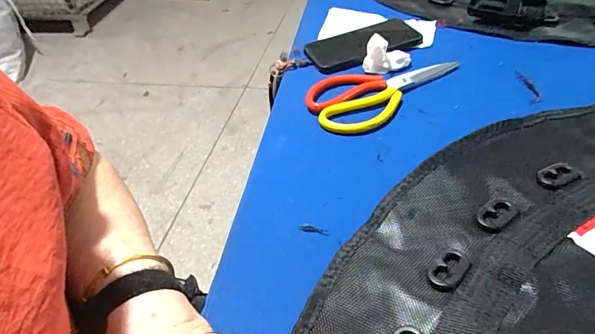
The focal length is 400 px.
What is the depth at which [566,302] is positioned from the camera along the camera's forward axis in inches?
11.13

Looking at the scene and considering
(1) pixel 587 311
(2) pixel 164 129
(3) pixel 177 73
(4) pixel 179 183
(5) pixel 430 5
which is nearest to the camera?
(1) pixel 587 311

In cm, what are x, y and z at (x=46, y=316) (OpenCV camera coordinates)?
(-12.6, 7.6, 20.3)

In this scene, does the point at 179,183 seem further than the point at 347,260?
Yes

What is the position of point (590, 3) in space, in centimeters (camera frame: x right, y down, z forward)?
(48.7, -27.1, 64.6)

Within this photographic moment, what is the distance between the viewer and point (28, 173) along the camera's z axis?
22.4cm

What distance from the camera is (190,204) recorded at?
1.39 metres

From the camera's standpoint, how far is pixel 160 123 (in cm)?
176.5

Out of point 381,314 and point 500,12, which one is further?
point 500,12

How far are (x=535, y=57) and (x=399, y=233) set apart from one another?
355 millimetres

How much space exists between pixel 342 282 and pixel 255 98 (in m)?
1.62

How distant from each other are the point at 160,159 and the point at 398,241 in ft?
4.57

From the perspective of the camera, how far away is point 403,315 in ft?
0.95

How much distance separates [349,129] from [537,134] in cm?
20.3

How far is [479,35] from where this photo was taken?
1.946ft

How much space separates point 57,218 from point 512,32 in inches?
24.94

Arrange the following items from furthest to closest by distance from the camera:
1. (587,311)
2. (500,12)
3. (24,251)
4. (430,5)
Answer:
1. (430,5)
2. (500,12)
3. (587,311)
4. (24,251)

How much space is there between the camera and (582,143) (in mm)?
401

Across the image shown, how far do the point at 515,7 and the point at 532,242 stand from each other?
435 mm

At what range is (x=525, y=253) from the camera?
12.34 inches

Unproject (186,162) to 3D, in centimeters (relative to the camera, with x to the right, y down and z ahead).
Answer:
(-42.7, -1.5, 156.7)

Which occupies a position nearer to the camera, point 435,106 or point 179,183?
point 435,106

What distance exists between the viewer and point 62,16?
2.45 meters
